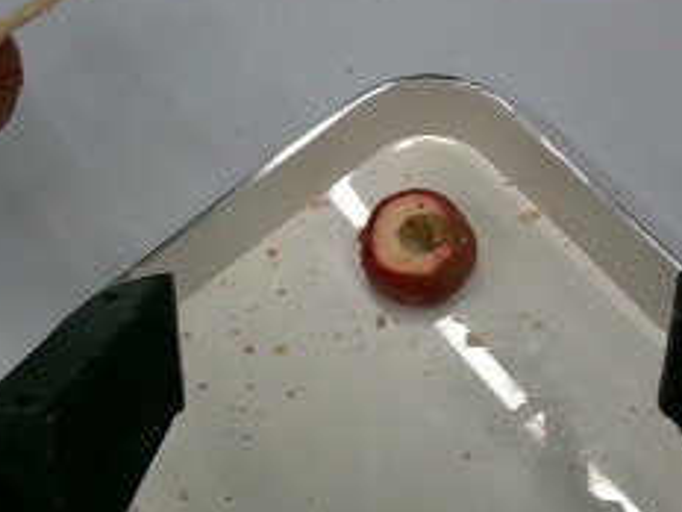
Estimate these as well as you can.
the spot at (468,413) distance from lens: 0.155 meters.
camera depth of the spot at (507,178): 0.175 meters.
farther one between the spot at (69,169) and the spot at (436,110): The spot at (69,169).
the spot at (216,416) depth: 0.166 meters.
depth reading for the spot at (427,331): 0.164 meters.
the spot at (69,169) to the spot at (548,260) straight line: 0.148 meters.
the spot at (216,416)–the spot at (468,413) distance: 0.064 meters.
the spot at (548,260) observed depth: 0.165 meters.
